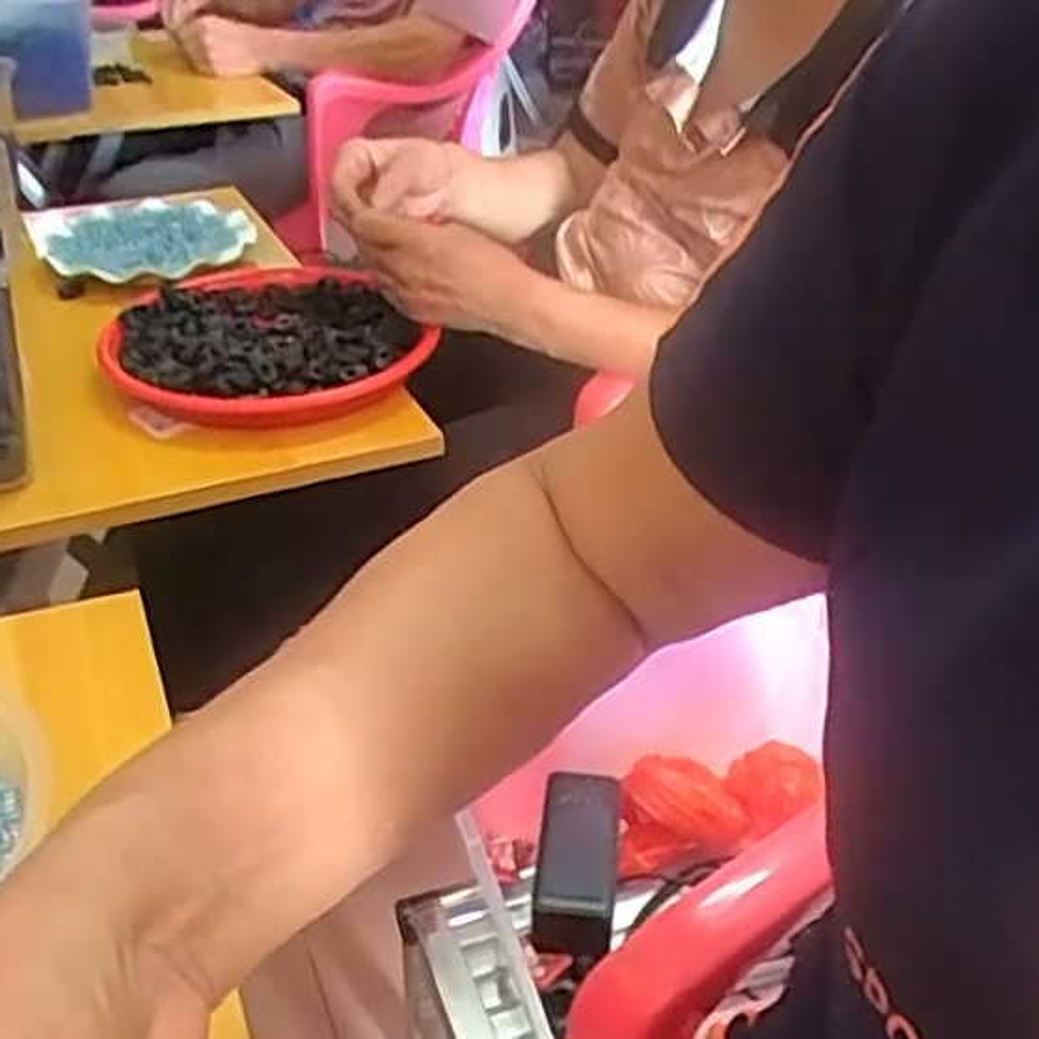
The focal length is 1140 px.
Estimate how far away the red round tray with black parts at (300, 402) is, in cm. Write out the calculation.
Opposite edges: (97, 345), (438, 345)
Real span ≈ 25.6 cm
Span in pixels = 438 − 97 = 341 px
Distance from the camera = focal length × real span ÷ span in pixels = 1140 × 25.6 ÷ 341 = 85.6 cm
